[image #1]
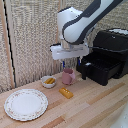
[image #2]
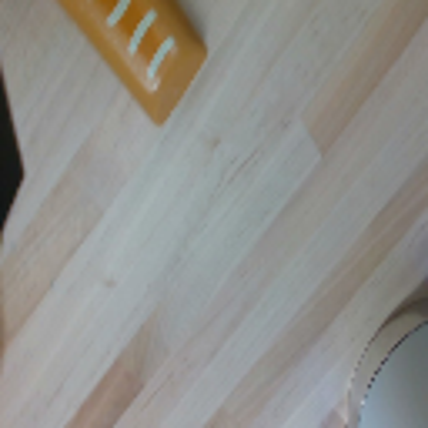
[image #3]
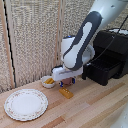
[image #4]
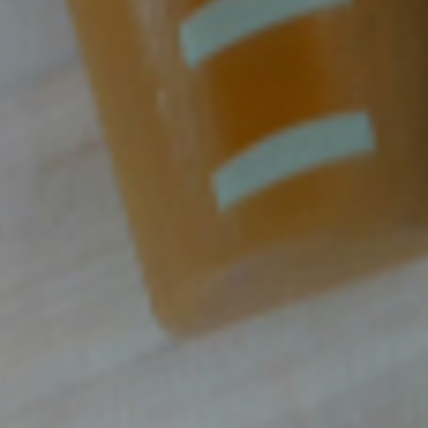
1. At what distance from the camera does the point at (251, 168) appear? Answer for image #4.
11.5 centimetres
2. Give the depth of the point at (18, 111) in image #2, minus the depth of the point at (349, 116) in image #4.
13.3 centimetres
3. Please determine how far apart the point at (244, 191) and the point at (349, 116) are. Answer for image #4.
1.5 centimetres
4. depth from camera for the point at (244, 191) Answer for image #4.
11.6 centimetres
